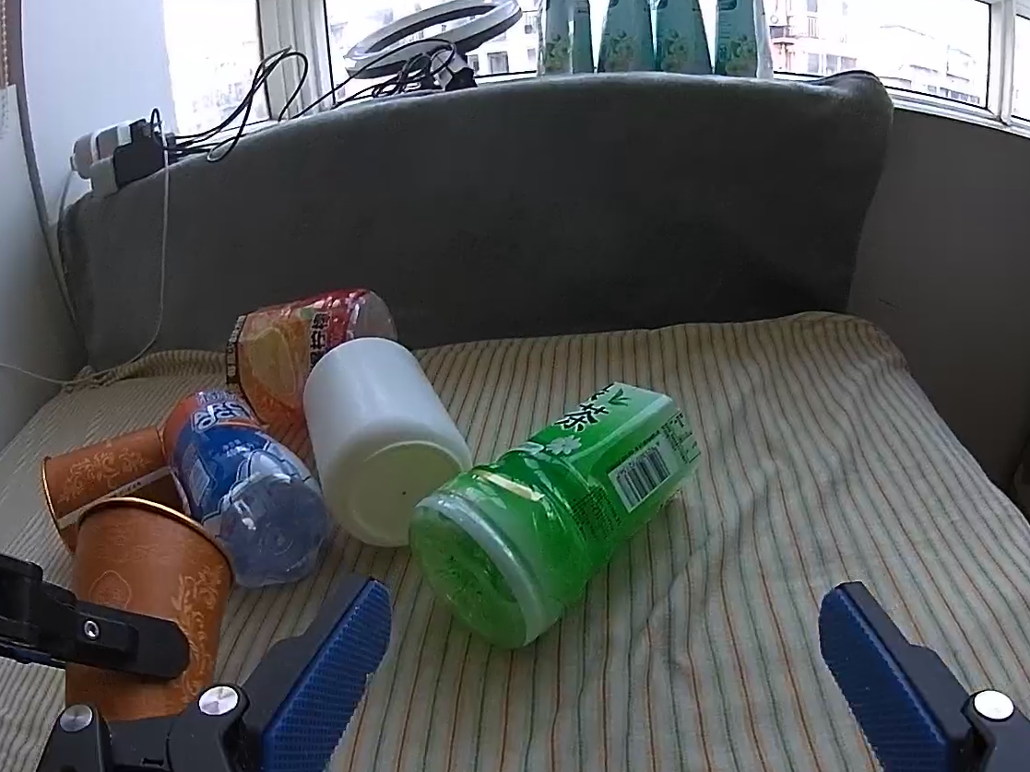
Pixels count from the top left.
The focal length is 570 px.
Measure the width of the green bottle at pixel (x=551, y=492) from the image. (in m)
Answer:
The green bottle at pixel (x=551, y=492) is roughly 0.056 metres across.
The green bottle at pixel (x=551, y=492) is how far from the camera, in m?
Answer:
The distance between the lens and the green bottle at pixel (x=551, y=492) is 0.199 metres.
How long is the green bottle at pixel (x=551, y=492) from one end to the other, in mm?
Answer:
In real life, the green bottle at pixel (x=551, y=492) is about 129 millimetres long.
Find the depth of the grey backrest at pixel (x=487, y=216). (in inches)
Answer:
The z-distance from the camera to the grey backrest at pixel (x=487, y=216) is 16.4 inches.
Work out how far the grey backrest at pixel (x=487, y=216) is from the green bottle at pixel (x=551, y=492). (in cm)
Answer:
Measured point to point, the grey backrest at pixel (x=487, y=216) and the green bottle at pixel (x=551, y=492) are 29.7 centimetres apart.
